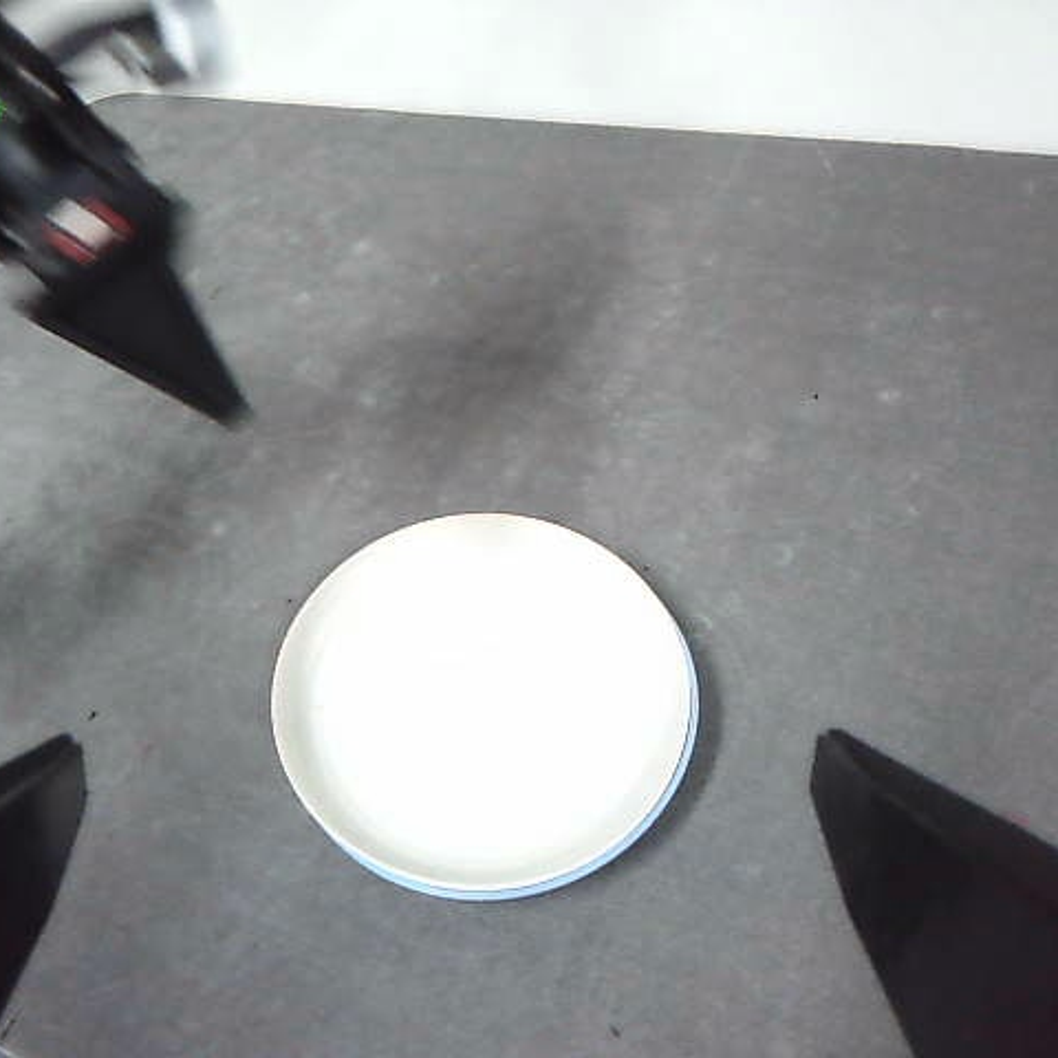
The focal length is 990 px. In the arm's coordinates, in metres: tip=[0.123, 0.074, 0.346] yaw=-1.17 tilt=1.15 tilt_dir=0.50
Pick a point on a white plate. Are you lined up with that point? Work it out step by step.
White plate: at (486, 695)
Where the gripper would land, going straight down: below the image
Error right in the image ≈ -0.048 m
Error up in the image ≈ 0.225 m
Image right, in the arm's axes = (cos(yaw), sin(yaw)) = (cos(-1.17), sin(-1.17)) = (0.390, -0.921)
Image up, in the arm's axes = (-sin(yaw), cos(yaw)) = (0.921, 0.390)
Move = error right · image right + error up · image up = -0.048 · (0.390, -0.921) + 0.225 · (0.921, 0.390) = (0.189, 0.132) m
Target = tip + move = (0.123, 0.074) + (0.189, 0.132) = (0.312, 0.206) m
Length of the move = √(0.189² + 0.132²) = 0.231 m
Lined up (within 0.02 m)? 0.231 ≥ 0.02, so no
